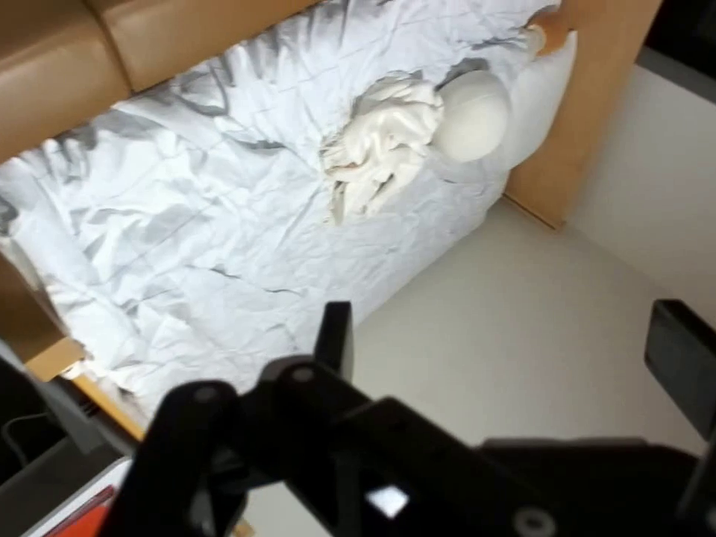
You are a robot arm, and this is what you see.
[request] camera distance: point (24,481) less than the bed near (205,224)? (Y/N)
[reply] N
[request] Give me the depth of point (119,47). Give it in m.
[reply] 0.80 m
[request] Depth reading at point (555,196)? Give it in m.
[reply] 2.58 m
